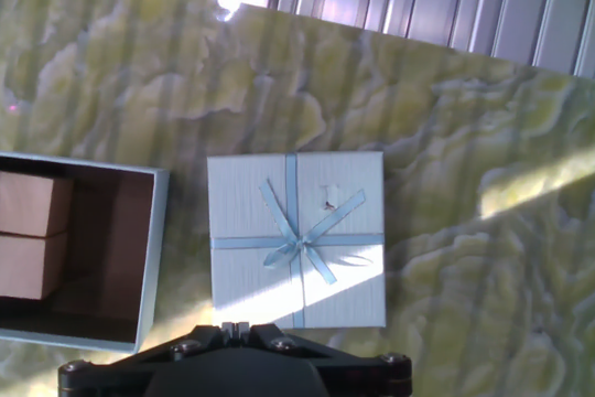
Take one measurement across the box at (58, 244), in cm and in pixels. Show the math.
Real size ≈ 15.2 cm
Opposite edges: (48, 343), (68, 159)
Size in pixels = sqrt((68 - 48)^2 + (343 - 159)^2) = 185 px
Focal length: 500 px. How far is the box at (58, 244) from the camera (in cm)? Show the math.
Distance = focal length * real size / size in pixels = 500 * 15.2 / 185 = 41.1 cm
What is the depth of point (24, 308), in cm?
43.3
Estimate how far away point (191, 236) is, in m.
0.44
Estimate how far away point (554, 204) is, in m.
0.44
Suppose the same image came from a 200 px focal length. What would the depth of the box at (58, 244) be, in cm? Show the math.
Distance = focal length * real size / size in pixels = 200 * 15.2 / 185 = 16.4 cm
